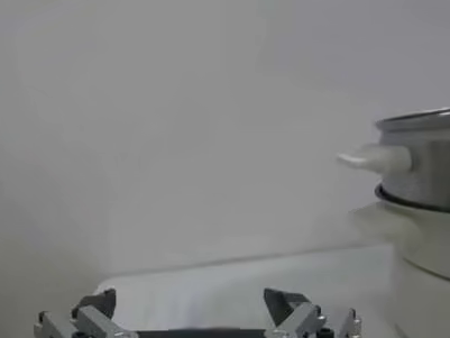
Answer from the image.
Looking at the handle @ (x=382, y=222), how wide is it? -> 1.0 in
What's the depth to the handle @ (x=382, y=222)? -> 13.0 in
